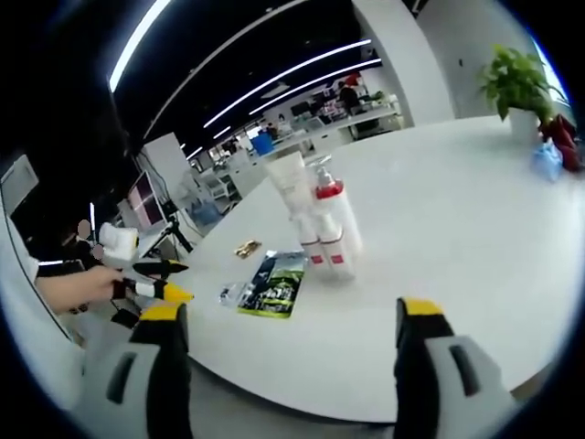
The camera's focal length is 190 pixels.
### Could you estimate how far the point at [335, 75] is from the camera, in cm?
437.0 centimetres

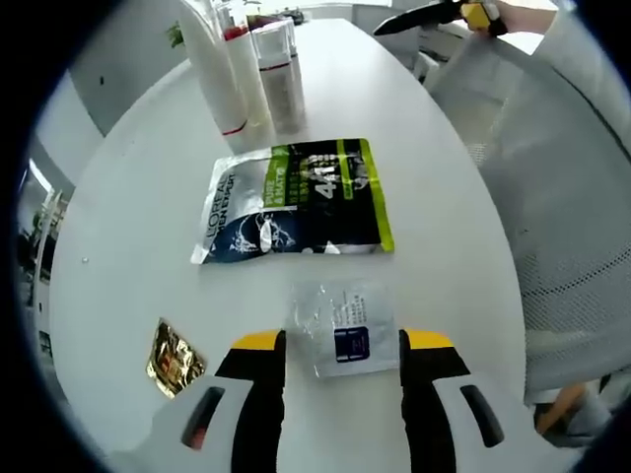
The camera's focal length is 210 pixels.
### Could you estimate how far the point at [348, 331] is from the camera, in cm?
12.6 centimetres

